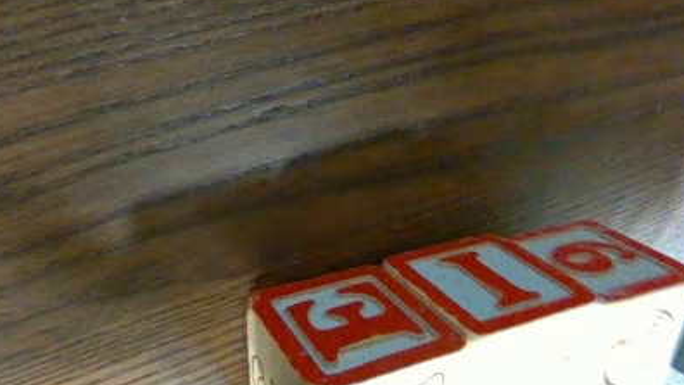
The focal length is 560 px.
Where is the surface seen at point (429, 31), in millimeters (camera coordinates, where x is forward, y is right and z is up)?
(109, 16, 30)

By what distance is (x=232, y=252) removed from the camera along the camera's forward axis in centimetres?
10.1

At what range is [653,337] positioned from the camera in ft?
0.386

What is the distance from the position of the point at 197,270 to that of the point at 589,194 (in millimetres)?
109

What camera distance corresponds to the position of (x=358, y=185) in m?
0.113

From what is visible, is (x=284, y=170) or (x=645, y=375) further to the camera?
(x=645, y=375)

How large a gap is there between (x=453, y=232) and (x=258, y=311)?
0.053 metres

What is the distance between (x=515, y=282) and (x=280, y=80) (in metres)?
0.059

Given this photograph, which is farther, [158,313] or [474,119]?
[474,119]

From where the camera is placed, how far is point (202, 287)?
3.95 inches

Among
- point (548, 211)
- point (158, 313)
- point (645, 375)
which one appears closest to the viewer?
point (158, 313)

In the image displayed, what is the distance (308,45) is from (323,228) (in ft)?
0.116

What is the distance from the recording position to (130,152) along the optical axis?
85mm

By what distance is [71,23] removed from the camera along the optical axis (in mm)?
74

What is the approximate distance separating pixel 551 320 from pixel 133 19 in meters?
0.084

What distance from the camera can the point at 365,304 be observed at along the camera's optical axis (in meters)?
0.104

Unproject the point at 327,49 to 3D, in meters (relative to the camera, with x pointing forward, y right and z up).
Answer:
(0.098, -0.003, 0.024)

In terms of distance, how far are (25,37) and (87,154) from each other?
0.060 feet

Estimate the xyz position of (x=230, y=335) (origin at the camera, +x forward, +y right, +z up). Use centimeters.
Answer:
(10.8, -2.2, -2.8)

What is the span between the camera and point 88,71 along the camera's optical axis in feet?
0.255

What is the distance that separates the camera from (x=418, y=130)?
0.116 m

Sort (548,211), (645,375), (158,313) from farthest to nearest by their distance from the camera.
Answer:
(548,211), (645,375), (158,313)

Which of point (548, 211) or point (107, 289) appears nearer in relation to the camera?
point (107, 289)
